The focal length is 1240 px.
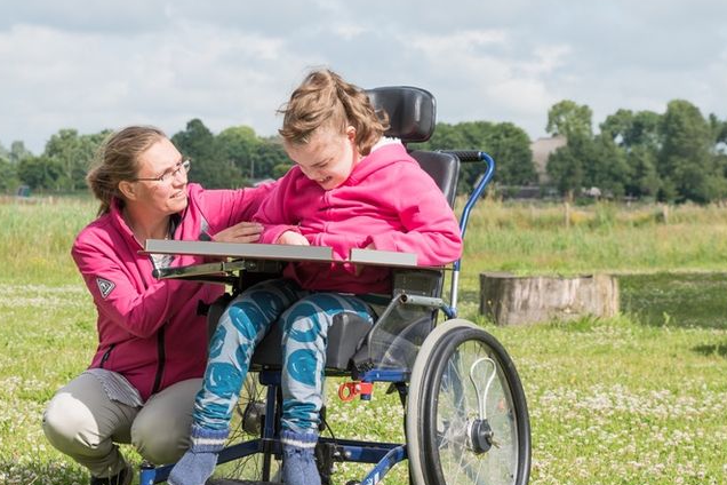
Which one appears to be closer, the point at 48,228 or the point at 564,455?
the point at 564,455

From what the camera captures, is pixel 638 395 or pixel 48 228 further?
pixel 48 228

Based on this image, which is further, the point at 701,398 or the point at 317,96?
the point at 701,398

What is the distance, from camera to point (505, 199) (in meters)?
37.8

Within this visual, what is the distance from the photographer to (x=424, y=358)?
457cm

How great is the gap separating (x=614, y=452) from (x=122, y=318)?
2983mm

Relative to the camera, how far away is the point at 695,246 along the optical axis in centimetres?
3032

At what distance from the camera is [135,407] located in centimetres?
516

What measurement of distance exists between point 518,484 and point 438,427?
0.70 meters

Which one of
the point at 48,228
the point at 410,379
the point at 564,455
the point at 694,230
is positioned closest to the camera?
the point at 410,379

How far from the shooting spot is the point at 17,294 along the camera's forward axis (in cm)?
1717

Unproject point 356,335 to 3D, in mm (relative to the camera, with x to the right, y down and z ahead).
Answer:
(-27, 344, 4560)

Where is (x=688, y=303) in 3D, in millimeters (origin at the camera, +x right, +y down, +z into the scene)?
(4686, 880, 17718)

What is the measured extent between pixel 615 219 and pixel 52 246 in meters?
16.6

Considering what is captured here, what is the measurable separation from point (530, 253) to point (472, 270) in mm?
2739

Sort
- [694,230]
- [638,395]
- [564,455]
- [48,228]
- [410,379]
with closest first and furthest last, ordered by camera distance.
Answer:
[410,379] < [564,455] < [638,395] < [48,228] < [694,230]

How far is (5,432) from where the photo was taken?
697cm

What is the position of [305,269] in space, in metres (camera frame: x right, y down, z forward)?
(-0.23, 0.11, 4.92)

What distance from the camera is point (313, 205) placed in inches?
195

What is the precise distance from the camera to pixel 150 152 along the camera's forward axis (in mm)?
5040

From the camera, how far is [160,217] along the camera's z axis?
17.3ft

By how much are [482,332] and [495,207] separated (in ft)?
90.3

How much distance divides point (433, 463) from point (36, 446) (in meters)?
2.89
